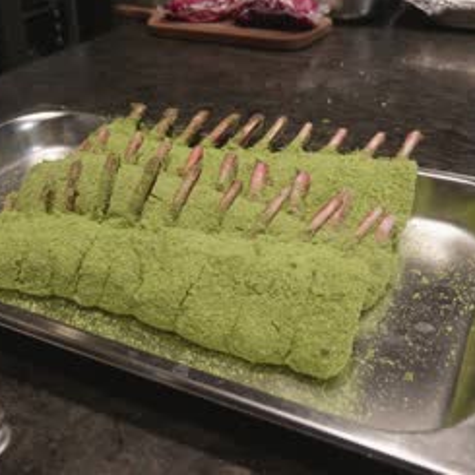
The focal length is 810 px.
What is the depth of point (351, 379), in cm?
48.4
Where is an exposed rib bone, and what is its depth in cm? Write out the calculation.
Pixel: (107, 185)
Edge pixels: (97, 218), (115, 154)
Apparent span = √((115 - 97)² + (218 - 154)²) = 66 px
Real span ≈ 4.8 cm
Distance = focal length × real span / apparent span = 810 × 4.8 / 66 = 58.9 cm
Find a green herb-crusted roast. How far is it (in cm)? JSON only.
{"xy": [206, 235], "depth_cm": 52.7}
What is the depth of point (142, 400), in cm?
46.2
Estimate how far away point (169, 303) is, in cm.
49.3
